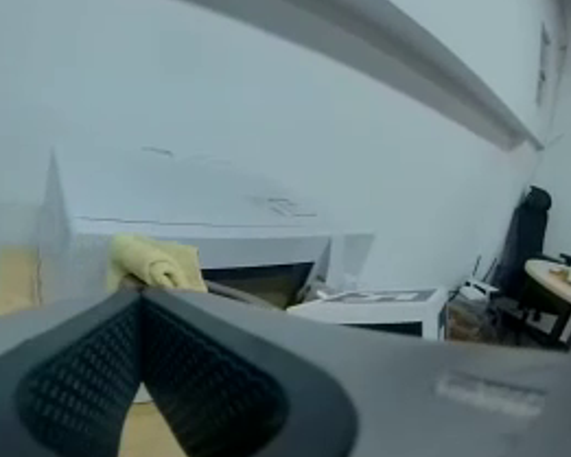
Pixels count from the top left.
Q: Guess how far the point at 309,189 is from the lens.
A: 1065 mm
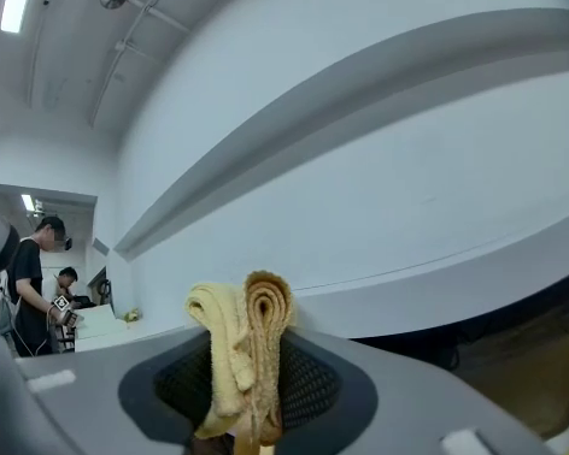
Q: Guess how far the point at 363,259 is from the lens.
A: 508 mm
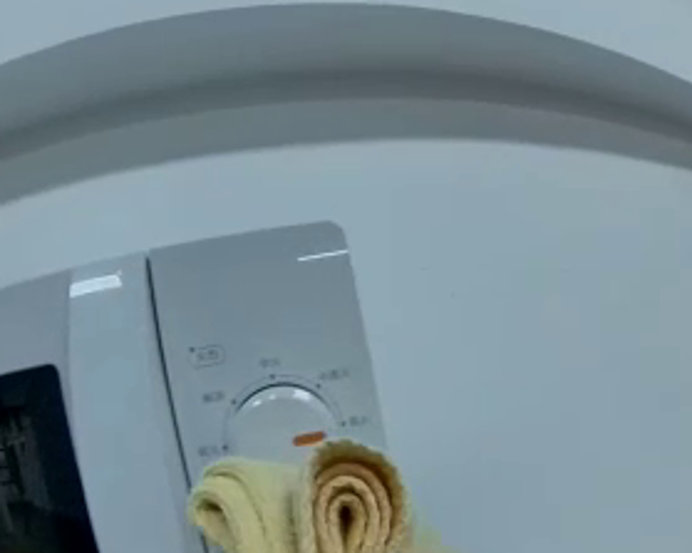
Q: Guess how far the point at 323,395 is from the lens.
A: 131 mm
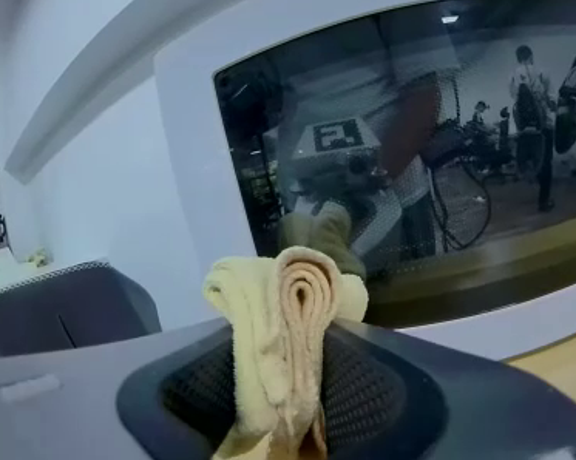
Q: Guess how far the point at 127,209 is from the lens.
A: 770 mm
